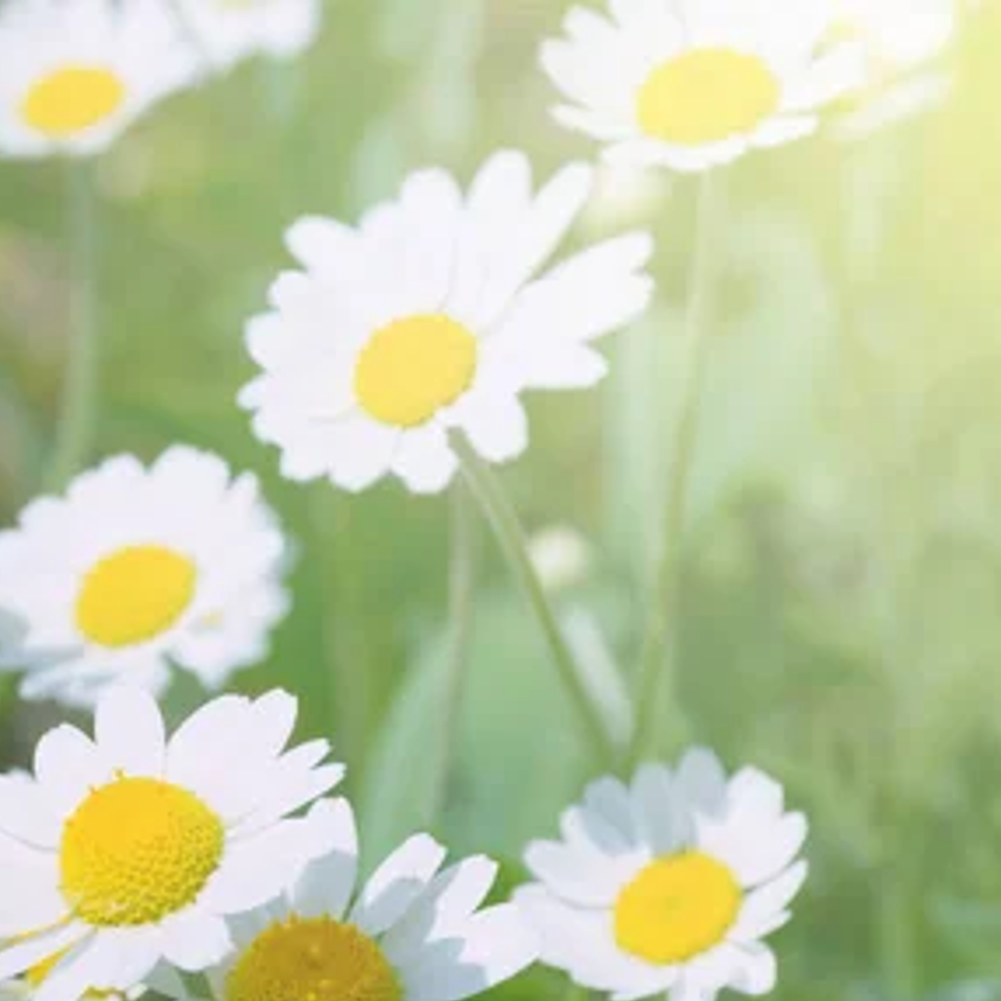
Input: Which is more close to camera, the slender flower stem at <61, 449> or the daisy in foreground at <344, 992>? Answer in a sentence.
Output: It's the daisy in foreground.
